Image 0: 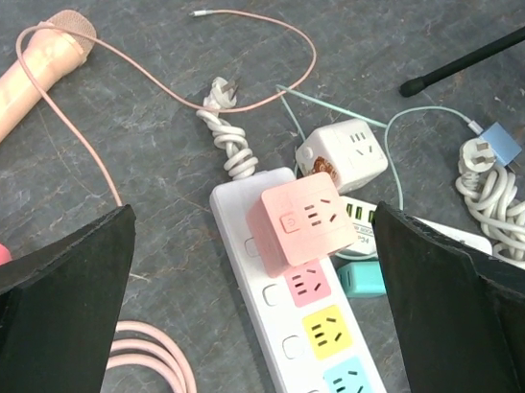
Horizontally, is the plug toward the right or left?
right
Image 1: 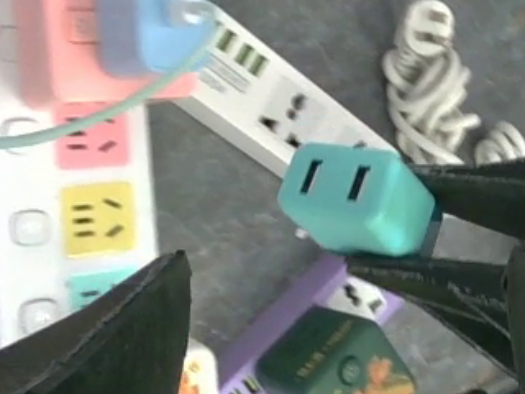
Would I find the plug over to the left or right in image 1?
right
